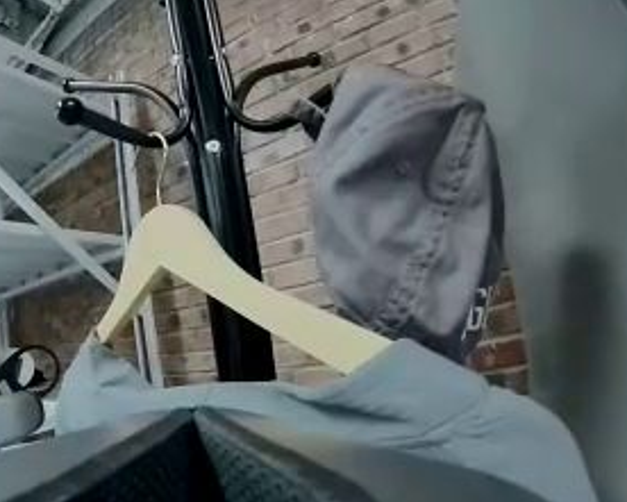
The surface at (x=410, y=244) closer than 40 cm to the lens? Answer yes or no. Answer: Yes.
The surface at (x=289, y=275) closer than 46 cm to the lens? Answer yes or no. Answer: No.
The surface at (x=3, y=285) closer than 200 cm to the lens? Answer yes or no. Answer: Yes.
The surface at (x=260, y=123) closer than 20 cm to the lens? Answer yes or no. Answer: No.
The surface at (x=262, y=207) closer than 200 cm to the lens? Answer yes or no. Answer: Yes.
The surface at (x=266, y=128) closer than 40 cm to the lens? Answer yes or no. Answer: Yes.
